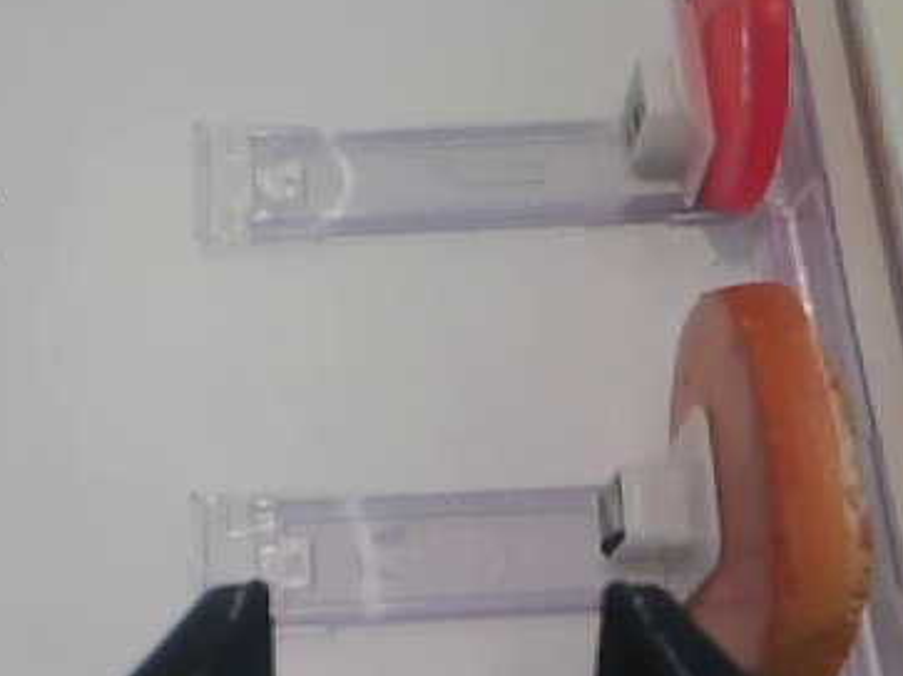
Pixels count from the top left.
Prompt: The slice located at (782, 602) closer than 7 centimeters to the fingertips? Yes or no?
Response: No

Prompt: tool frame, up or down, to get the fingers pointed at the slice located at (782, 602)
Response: Down

